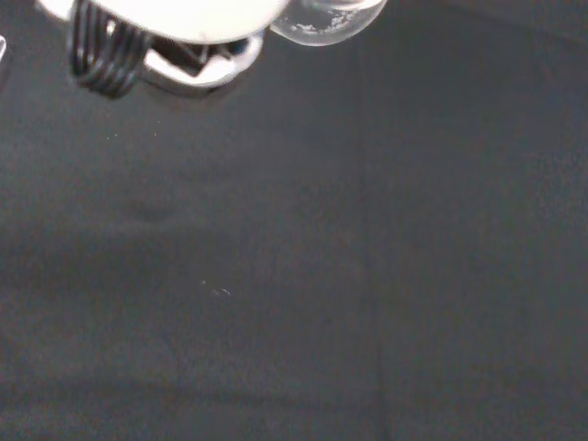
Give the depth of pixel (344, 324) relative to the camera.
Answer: 35.0 cm
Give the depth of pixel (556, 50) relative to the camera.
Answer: 58.9 cm
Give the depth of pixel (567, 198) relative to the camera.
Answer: 47.4 cm
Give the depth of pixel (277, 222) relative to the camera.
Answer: 37.4 cm
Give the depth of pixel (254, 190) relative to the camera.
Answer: 38.3 cm
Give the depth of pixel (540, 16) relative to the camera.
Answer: 61.4 cm
